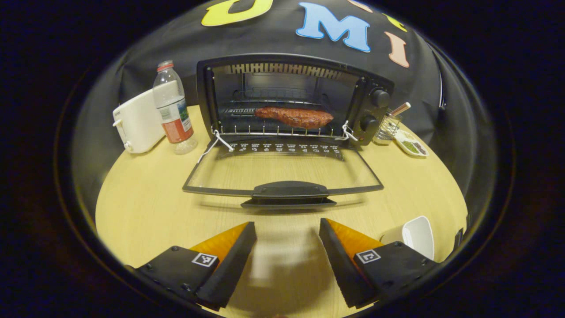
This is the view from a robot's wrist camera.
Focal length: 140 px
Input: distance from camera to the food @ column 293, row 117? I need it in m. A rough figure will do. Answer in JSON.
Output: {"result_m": 0.21}
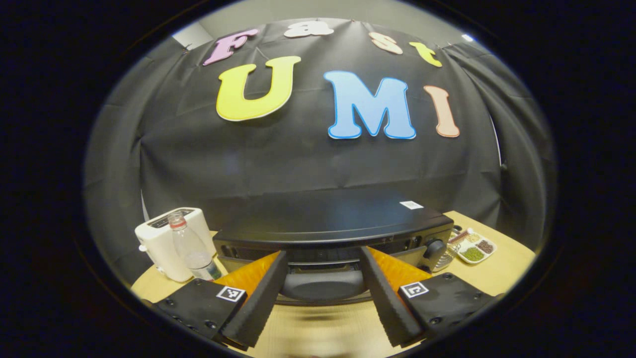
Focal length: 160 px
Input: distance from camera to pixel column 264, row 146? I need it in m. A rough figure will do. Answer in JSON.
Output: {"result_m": 0.49}
